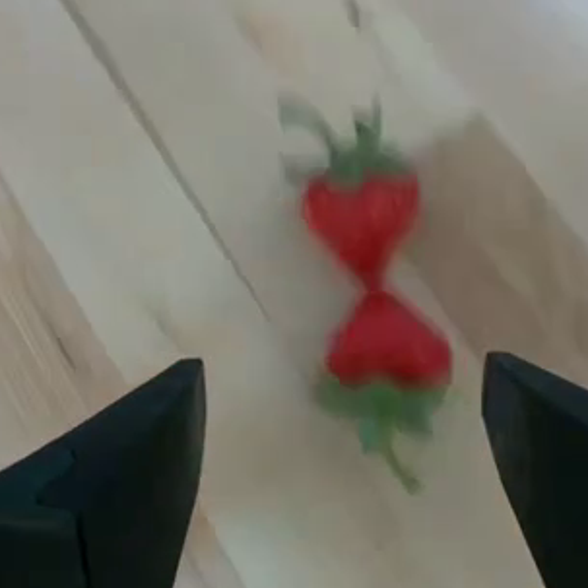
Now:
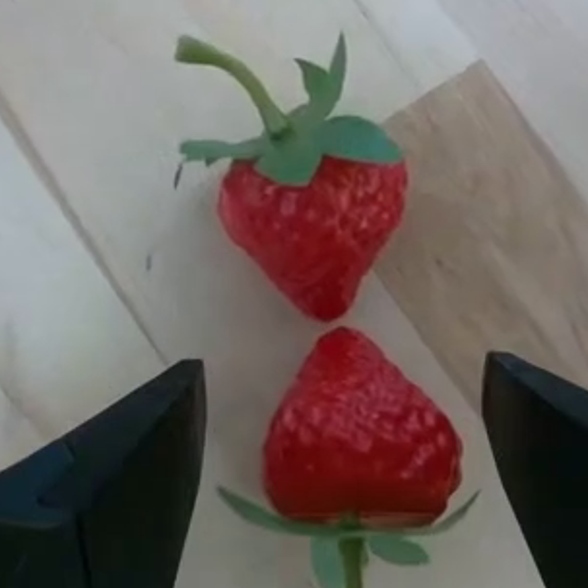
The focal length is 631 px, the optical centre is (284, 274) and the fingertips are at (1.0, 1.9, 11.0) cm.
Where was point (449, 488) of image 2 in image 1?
[442, 375]
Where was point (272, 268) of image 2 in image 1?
[334, 247]
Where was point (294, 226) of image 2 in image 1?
[347, 222]
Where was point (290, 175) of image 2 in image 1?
[345, 191]
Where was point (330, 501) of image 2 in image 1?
[368, 380]
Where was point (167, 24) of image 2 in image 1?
[268, 89]
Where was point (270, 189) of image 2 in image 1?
[333, 198]
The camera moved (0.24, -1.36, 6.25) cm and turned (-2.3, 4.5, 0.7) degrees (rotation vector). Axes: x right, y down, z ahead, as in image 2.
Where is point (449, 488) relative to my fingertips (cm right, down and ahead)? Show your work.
In image 1: (442, 375)
Lens distortion: small
Corrected for the turn = (442, 375) rotated by (2.3, -4.5, -0.7) degrees = (391, 346)
Disparity in y = 346 - 488 = -142 px
Pixels from centre = 346 - 274 = 72 px
Depth = (focal length · move down - pixels from centre · move ahead) / disparity = (631 · (-1.36) - 72 · 6.25) / (-142) = (-858.16 - 450) / (-142) = -1308.16 / (-142) = 9.2 cm
Right of the camera = (x - centre x) · depth / focal length = (449 - 284) · 9.2 / 631 = 2.4 cm
Down from the camera = (y - centre y) · depth / focal length = (488 - 274) · 9.2 / 631 = 3.1 cm
From the fingertips = (right, down, depth) - fingertips = (2.4, 3.1, 9.2) - (1.0, 1.9, 11.0) = (1.4, 1.2, -1.8) cm
Between the fingers? yes
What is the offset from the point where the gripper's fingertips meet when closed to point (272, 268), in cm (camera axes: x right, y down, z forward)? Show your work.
In image 1: (334, 247)
Lens distortion: small
Corrected for the turn = (334, 247) rotated by (2.3, -4.5, -0.7) degrees = (284, 221)
Disparity in y = 221 - 268 = -47 px
Pixels from centre = 221 - 274 = -53 px
Depth = (focal length · move down - pixels from centre · move ahead) / disparity = (631 · (-1.36) - (-53) · 6.25) / (-47) = (-858.16 - (-331.25)) / (-47) = -526.91 / (-47) = 11.2 cm
Right of the camera = (x - centre x) · depth / focal length = (272 - 284) · 11.2 / 631 = -0.2 cm
Down from the camera = (y - centre y) · depth / focal length = (268 - 274) · 11.2 / 631 = -0.1 cm
From the fingertips = (right, down, depth) - fingertips = (-0.2, -0.1, 11.2) - (1.0, 1.9, 11.0) = (-1.2, -2.0, 0.2) cm
Between the fingers? no
